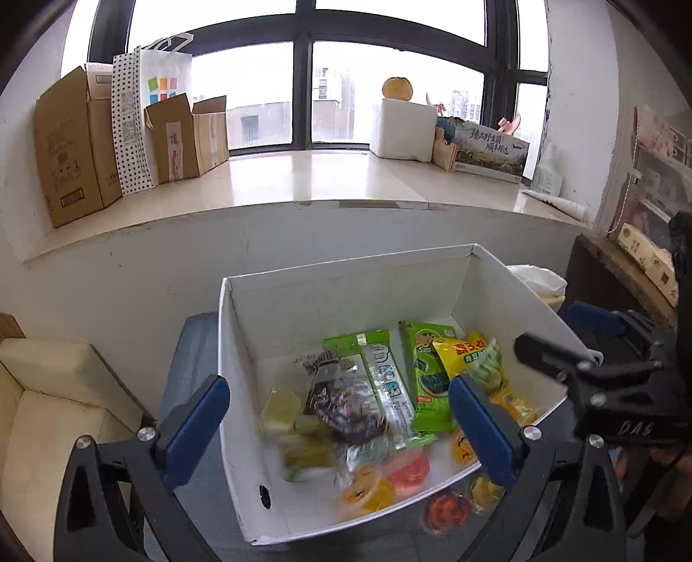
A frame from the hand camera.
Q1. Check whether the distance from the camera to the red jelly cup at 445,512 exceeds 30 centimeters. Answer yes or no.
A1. no

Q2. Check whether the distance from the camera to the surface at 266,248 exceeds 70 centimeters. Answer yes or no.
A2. no

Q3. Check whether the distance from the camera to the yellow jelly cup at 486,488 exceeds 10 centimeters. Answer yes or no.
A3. yes

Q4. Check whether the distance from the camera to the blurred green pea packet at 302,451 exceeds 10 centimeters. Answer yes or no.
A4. yes

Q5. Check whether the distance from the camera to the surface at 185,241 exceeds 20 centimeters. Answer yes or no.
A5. yes

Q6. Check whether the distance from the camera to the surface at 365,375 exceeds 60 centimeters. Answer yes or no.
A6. no

